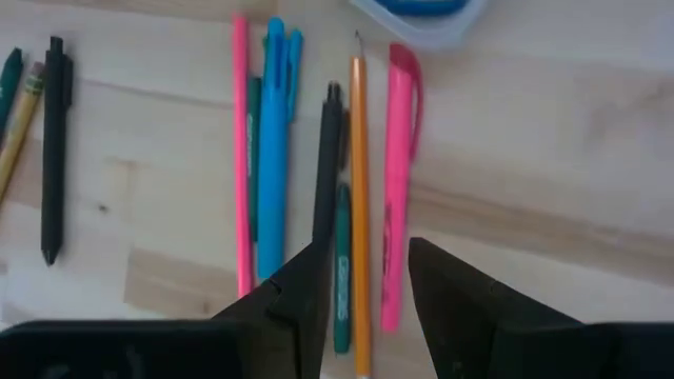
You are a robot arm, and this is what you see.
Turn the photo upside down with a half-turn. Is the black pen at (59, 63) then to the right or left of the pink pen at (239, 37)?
Right

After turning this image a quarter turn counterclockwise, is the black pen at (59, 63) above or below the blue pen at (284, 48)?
Below

